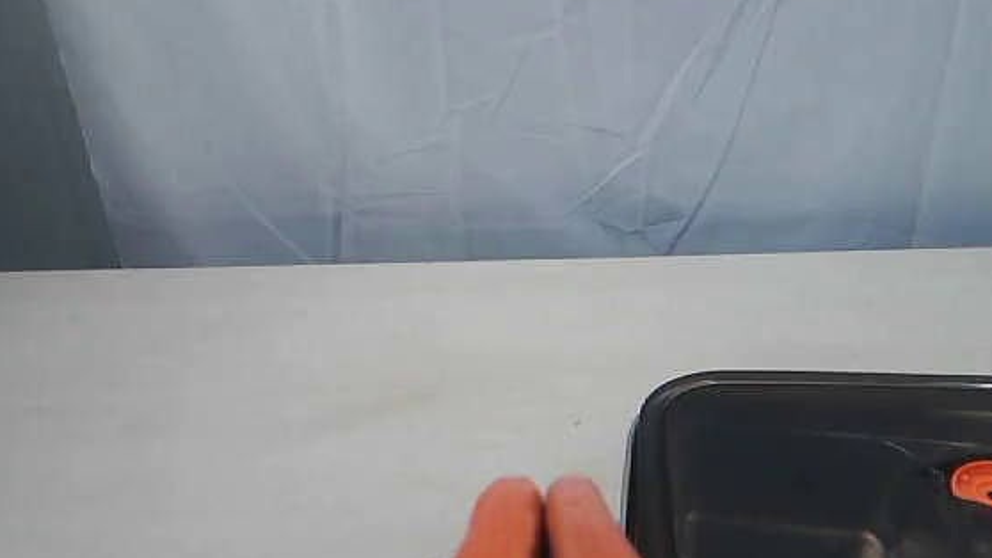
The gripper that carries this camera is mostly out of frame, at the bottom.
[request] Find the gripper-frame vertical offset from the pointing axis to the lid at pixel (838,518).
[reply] Down by 4in.
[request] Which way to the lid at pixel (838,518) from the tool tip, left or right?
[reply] Right.
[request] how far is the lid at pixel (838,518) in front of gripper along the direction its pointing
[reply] 7in.
